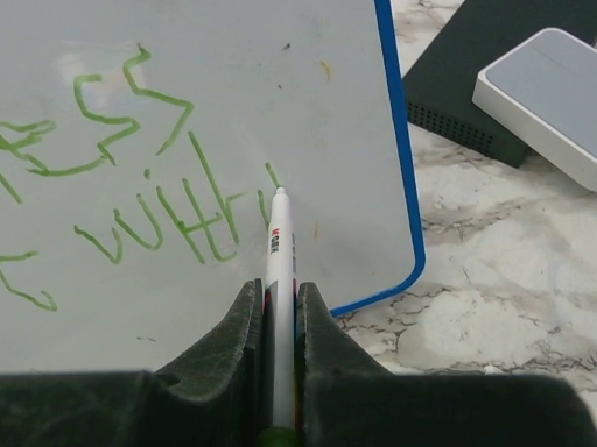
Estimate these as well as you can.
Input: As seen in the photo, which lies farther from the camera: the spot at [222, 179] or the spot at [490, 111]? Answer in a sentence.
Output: Depth comparison of the spot at [222, 179] and the spot at [490, 111]: the farther is the spot at [490, 111].
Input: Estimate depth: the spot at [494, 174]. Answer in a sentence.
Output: The range from the camera to the spot at [494, 174] is 12.1 in.
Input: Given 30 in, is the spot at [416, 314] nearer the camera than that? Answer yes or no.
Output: yes
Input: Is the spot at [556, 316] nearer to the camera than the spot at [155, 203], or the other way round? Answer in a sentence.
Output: Looking at the spot at [155, 203] and the spot at [556, 316], what sits nearer the lens is the spot at [155, 203].
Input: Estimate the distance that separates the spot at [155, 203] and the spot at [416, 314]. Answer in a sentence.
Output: The actual distance between the spot at [155, 203] and the spot at [416, 314] is close to 6.4 in.
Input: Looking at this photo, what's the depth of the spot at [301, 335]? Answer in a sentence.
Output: The z-distance from the camera to the spot at [301, 335] is 4.0 in.
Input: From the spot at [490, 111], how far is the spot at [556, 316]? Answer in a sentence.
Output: The real-world distance between the spot at [490, 111] and the spot at [556, 316] is approximately 5.3 in.
